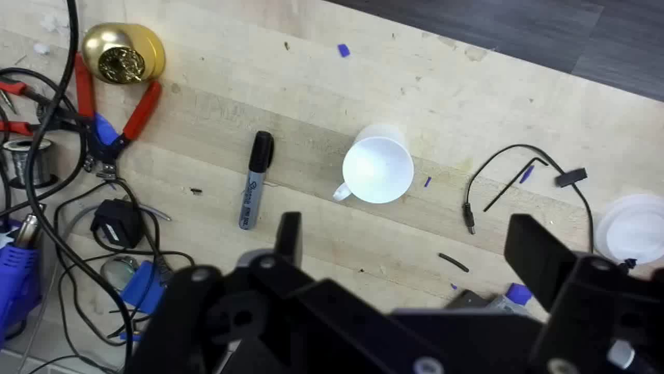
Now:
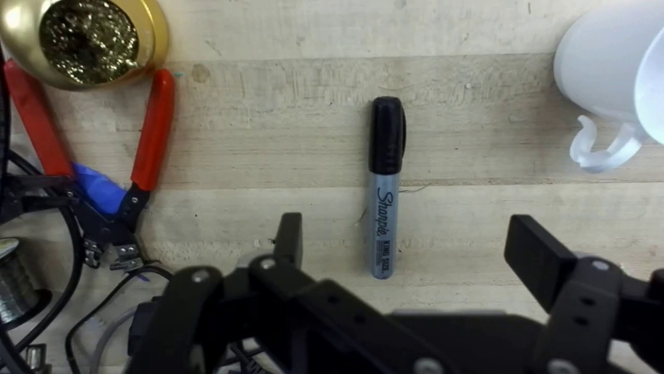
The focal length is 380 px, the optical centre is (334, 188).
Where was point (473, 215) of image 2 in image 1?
[303, 211]
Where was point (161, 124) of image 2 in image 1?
[147, 107]
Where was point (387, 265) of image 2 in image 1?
[247, 222]
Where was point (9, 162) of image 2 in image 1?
[61, 100]
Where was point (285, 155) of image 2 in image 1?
[209, 144]
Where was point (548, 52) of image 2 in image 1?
[352, 136]
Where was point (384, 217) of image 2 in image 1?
[249, 194]
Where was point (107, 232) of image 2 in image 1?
[101, 154]
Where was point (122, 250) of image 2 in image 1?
[106, 167]
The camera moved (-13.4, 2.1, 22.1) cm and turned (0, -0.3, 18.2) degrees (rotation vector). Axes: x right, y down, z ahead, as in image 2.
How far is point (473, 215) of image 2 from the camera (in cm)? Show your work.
Match in image 1: (303, 211)
Lens distortion: small
With the camera's turn undone = (303, 211) rotated by (0, 0.3, -18.2) degrees = (314, 219)
Parallax in x = 314 - 473 = -159 px
Pixels from centre = 314 - 334 = -20 px
Depth = (focal length * move right - pixels from centre * move ahead) / parallax = (380 * (-13.4) - (-20) * 22.1) / (-159) = (-5092 - (-442)) / (-159) = -4650 / (-159) = 29.2 cm
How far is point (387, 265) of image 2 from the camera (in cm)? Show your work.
Match in image 1: (247, 222)
Lens distortion: small
With the camera's turn undone = (247, 222) rotated by (0, 0.3, -18.2) degrees = (264, 247)
Parallax in x = 264 - 387 = -123 px
Pixels from centre = 264 - 334 = -70 px
Depth = (focal length * move right - pixels from centre * move ahead) / parallax = (380 * (-13.4) - (-70) * 22.1) / (-123) = (-5092 - (-1547)) / (-123) = -3545 / (-123) = 28.8 cm
